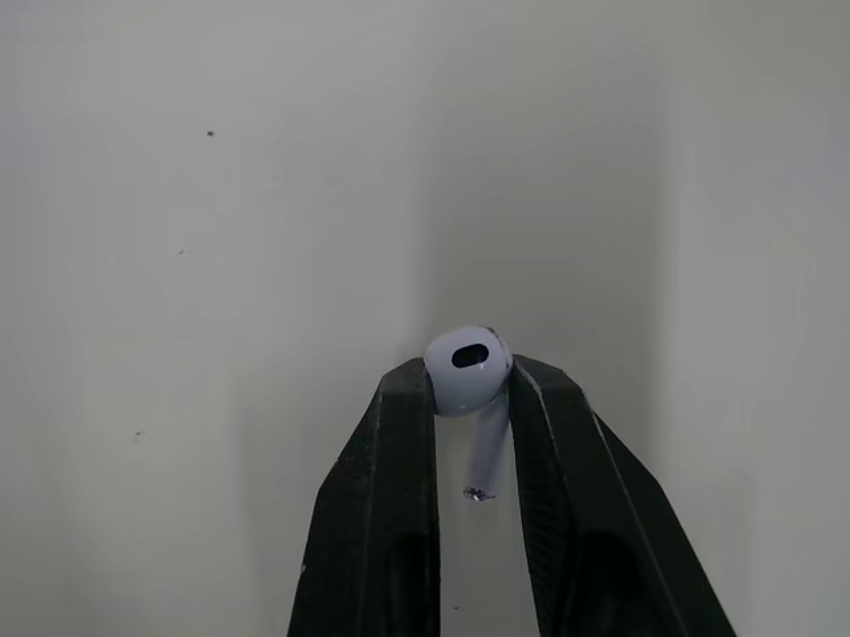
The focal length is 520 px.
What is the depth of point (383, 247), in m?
0.10
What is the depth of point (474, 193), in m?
0.10
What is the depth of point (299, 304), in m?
0.10
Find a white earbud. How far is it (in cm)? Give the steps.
Position in the image: (468, 361)
Endpoints: (460, 328), (497, 474)
Size in the image = √((497 - 460)² + (474 - 328)²) = 151 px
Physical size ≈ 2.9 cm
Distance = focal length · physical size / size in the image = 520 · 2.9 / 151 = 10.0 cm
